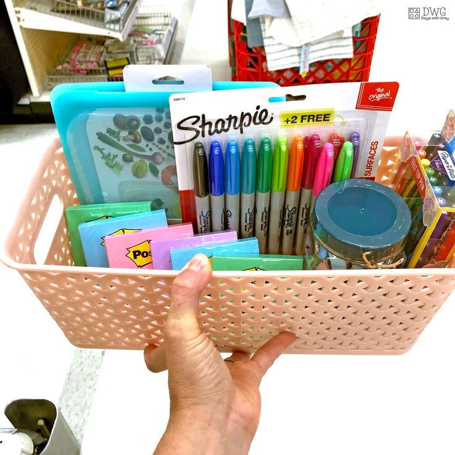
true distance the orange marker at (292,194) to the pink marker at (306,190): 1.4 cm
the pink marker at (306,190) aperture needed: 1.0 cm
